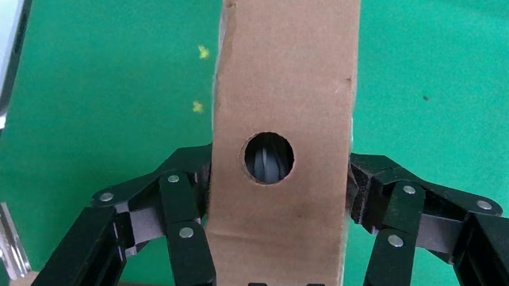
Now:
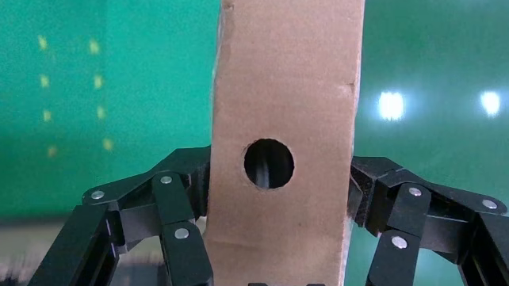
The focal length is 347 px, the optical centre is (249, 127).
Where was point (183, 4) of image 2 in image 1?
[394, 21]
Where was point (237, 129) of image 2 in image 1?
moved
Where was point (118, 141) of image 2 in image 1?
hidden
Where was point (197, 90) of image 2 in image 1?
[392, 151]
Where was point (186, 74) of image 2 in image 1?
[382, 125]
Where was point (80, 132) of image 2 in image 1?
hidden
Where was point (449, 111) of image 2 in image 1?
out of view
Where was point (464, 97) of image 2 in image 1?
out of view
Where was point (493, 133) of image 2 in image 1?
out of view
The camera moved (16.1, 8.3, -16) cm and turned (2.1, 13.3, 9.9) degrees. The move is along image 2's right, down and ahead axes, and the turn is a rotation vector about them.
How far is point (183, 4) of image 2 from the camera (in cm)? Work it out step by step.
Match in image 1: (394, 21)
Lens distortion: small
Corrected for the turn = (394, 21) rotated by (-2.1, -13.3, -9.9) degrees = (288, 26)
Shift in x = 288 - 183 = 105 px
Pixels from centre = 288 - 249 = 39 px
Depth = (focal length × move right - pixels from centre × move ahead) / shift = (347 × 16.1 - 39 × (-16)) / 105 = (5586.7 - (-624)) / 105 = 6210.7 / 105 = 59.1 cm
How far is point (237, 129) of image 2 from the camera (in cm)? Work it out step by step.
Match in image 1: it moved, so can't triangulate
Estimated depth ≈ 12.0 cm
